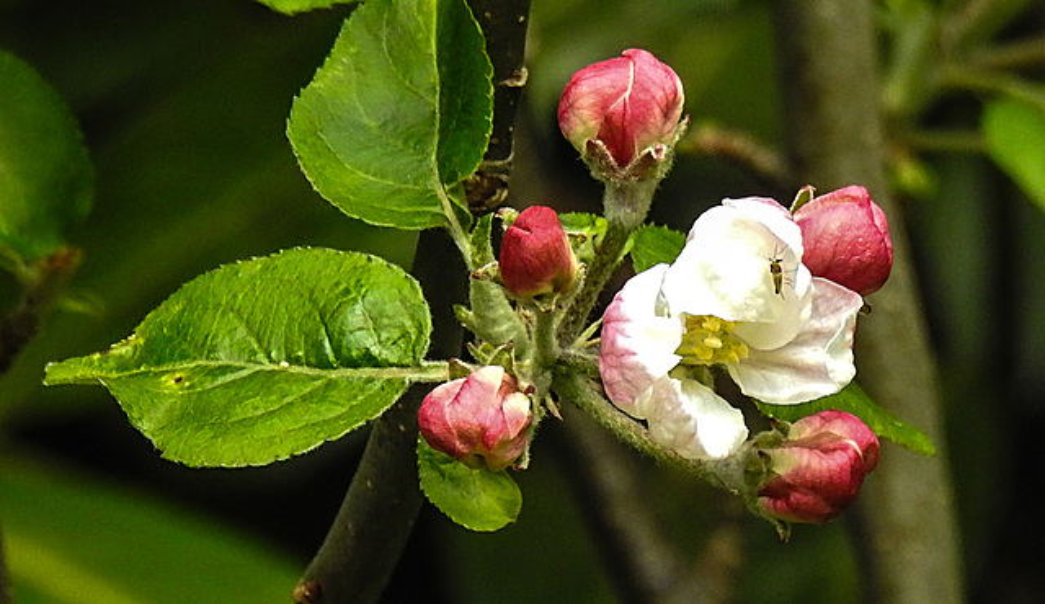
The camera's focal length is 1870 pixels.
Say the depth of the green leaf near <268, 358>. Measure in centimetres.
20.1
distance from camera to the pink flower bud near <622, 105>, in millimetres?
195
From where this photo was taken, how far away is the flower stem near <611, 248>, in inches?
7.7
